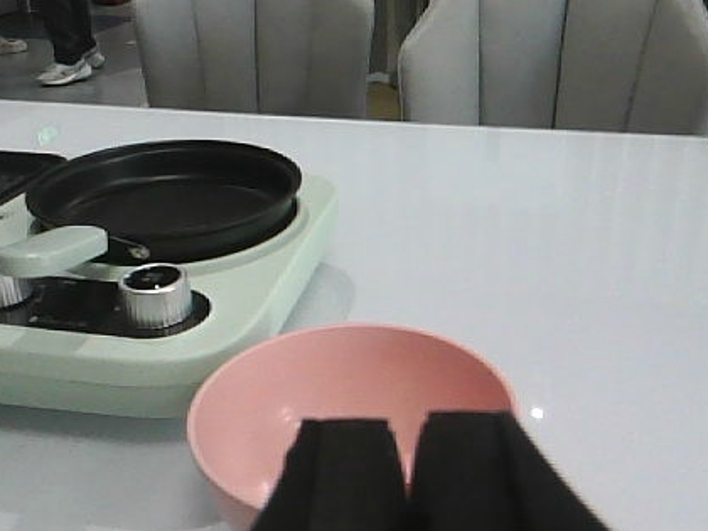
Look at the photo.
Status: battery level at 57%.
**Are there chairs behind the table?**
Yes, there are padded chairs behind the table.

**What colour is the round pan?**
Black

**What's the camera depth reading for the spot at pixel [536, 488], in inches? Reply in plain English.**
The depth is 3.5 inches.

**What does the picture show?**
A gripper reaches toward a pink bowl on a white table, beside a pale green cooking appliance with a black pan, with padded chairs behind.

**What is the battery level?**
The battery level is 57%.

